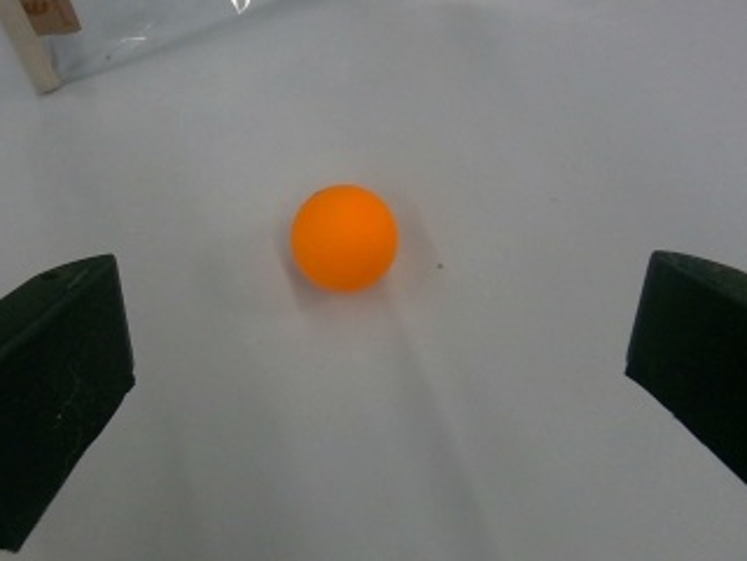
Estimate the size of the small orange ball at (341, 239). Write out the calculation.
Actual span: about 3.9 cm
Opposite edges: (290, 239), (398, 239)
Span in the image = 398 - 290 = 108 px
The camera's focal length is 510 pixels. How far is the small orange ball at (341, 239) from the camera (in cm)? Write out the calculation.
Depth = focal length * actual span / span in the image = 510 * 3.9 / 108 = 18.4 cm
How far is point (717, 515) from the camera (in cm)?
18.4
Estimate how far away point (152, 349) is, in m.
0.200
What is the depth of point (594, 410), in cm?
19.5
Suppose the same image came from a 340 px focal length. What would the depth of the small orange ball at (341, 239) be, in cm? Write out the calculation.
Depth = focal length * actual span / span in the image = 340 * 3.9 / 108 = 12.3 cm
